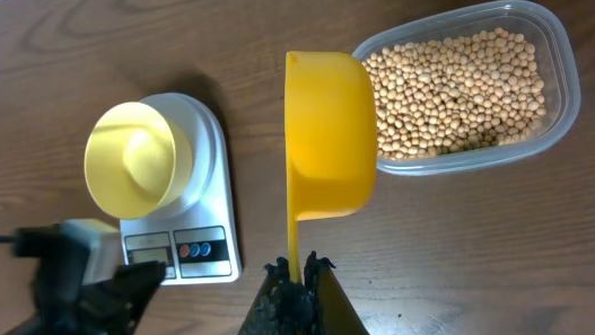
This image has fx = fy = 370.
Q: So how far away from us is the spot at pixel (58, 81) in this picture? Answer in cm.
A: The spot at pixel (58, 81) sits about 52.2 centimetres away.
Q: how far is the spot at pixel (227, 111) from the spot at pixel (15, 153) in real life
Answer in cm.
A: They're about 37.4 centimetres apart.
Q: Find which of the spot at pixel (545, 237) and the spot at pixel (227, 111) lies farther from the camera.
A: The spot at pixel (227, 111) is further away.
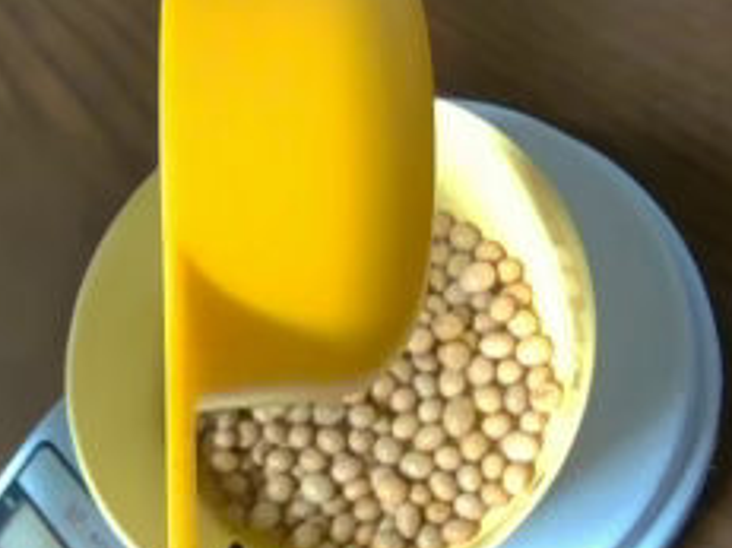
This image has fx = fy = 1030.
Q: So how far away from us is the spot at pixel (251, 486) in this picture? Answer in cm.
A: The spot at pixel (251, 486) sits about 25.0 centimetres away.
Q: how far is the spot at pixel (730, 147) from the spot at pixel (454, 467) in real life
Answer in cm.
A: They're about 12.2 centimetres apart.
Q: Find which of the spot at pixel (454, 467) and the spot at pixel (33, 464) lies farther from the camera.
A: The spot at pixel (33, 464) is further away.
